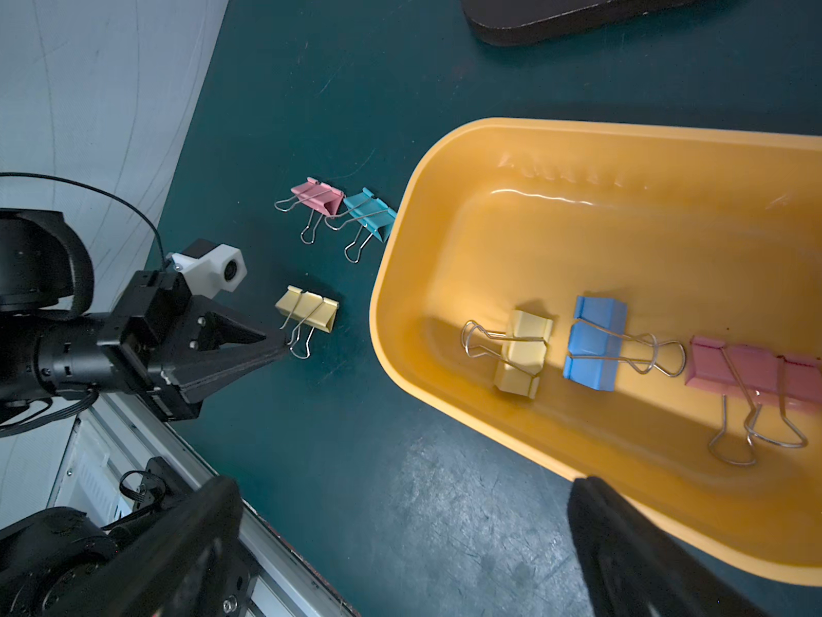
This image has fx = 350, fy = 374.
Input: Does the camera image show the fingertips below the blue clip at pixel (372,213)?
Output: yes
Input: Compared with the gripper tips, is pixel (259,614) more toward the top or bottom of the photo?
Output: bottom
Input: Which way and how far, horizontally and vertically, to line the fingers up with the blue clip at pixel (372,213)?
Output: left: 0.023 metres and up: 0.012 metres
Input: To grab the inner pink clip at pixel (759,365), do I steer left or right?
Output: right
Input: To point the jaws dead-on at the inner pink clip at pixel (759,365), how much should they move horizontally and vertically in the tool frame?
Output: right: 0.190 metres and down: 0.021 metres
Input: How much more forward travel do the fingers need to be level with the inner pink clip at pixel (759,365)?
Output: about 0.087 metres
